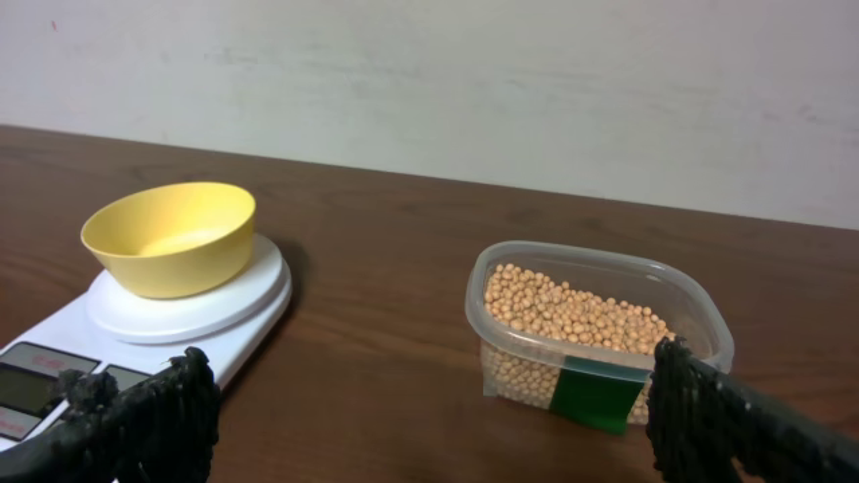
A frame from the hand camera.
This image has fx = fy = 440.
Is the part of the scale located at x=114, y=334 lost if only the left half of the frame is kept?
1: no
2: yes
1
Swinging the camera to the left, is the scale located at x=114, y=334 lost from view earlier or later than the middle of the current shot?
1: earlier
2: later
2
